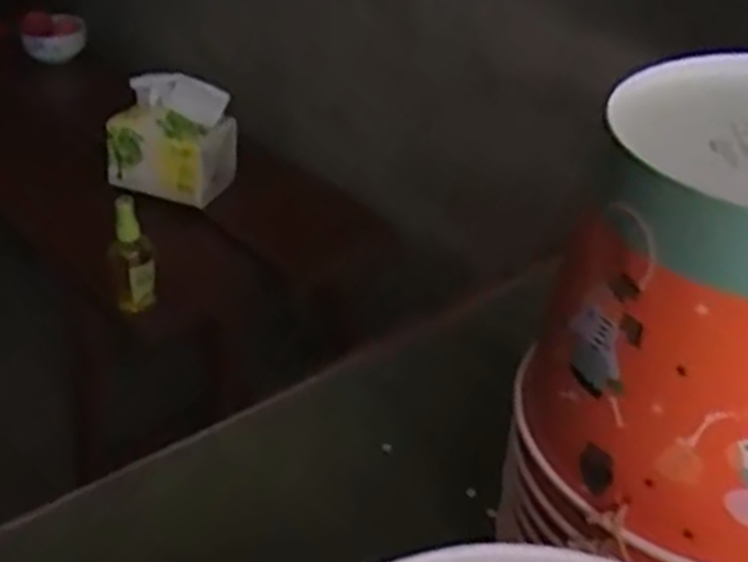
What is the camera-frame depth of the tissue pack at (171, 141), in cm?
114.2
